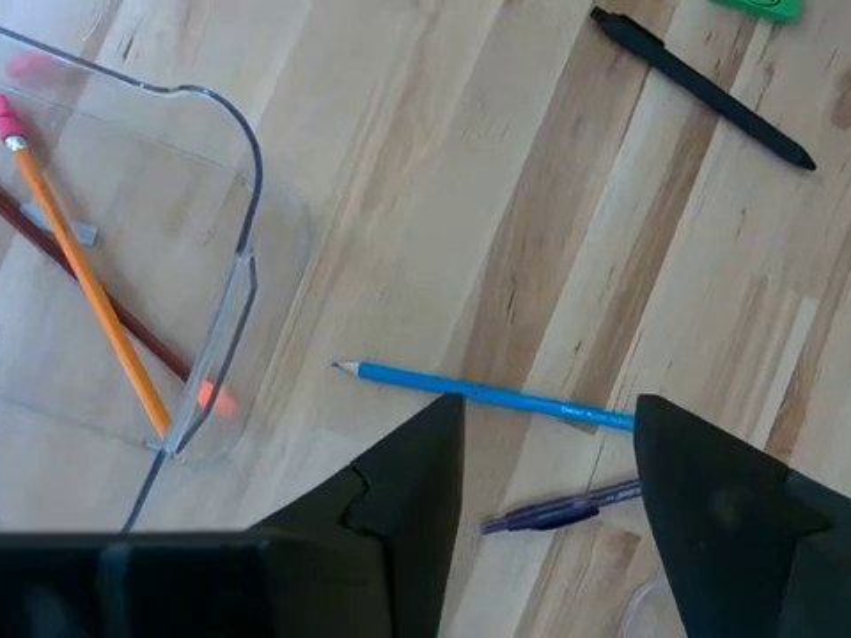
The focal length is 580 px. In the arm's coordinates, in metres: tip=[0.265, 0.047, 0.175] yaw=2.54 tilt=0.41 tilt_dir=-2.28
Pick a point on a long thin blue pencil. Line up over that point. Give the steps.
Long thin blue pencil: at (483, 390)
Where the gripper would land: (511, 380)
Error right in the picture ≈ -0.015 m
Error up in the picture ≈ -0.005 m
Picture right, in the arm's axes = (cos(yaw), sin(yaw)) = (cos(2.54), sin(2.54)) = (-0.824, 0.566)
Picture up, in the arm's axes = (-sin(yaw), cos(yaw)) = (-0.566, -0.824)
Move = error right × picture right + error up × picture up = -0.015 × (-0.824, 0.566) + (-0.005) × (-0.566, -0.824) = (0.015, -0.004) m
Goal = tip + move = (0.265, 0.047) + (0.015, -0.004) = (0.280, 0.043) m
Distance to move = √(0.015² + (-0.004)²) = 0.016 m
Already lined up (within 0.02 m)? 0.016 < 0.02, so yes
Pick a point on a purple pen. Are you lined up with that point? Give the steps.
Purple pen: at (561, 507)
Where the gripper would land: (511, 380)
Error right in the picture ≈ 0.026 m
Error up in the picture ≈ -0.066 m
Picture right, in the arm's axes = (cos(yaw), sin(yaw)) = (cos(2.54), sin(2.54)) = (-0.824, 0.566)
Picture up, in the arm's axes = (-sin(yaw), cos(yaw)) = (-0.566, -0.824)
Move = error right × picture right + error up × picture up = 0.026 × (-0.824, 0.566) + (-0.066) × (-0.566, -0.824) = (0.016, 0.069) m
Goal = tip + move = (0.265, 0.047) + (0.016, 0.069) = (0.281, 0.116) m
Distance to move = √(0.016² + 0.069²) = 0.071 m
Lined up (within 0.02 m)? 0.071 ≥ 0.02, so no
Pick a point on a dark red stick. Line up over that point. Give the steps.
Dark red stick: at (23, 224)
Where the gripper would land: (511, 380)
Error right in the picture ≈ -0.248 m
Error up in the picture ≈ 0.080 m
Picture right, in the arm's axes = (cos(yaw), sin(yaw)) = (cos(2.54), sin(2.54)) = (-0.824, 0.566)
Picture up, in the arm's axes = (-sin(yaw), cos(yaw)) = (-0.566, -0.824)
Move = error right × picture right + error up × picture up = -0.248 × (-0.824, 0.566) + 0.080 × (-0.566, -0.824) = (0.159, -0.206) m
Goal = tip + move = (0.265, 0.047) + (0.159, -0.206) = (0.424, -0.159) m
Distance to move = √(0.159² + (-0.206)²) = 0.260 m
Already lined up (within 0.02 m)? 0.260 ≥ 0.02, so no
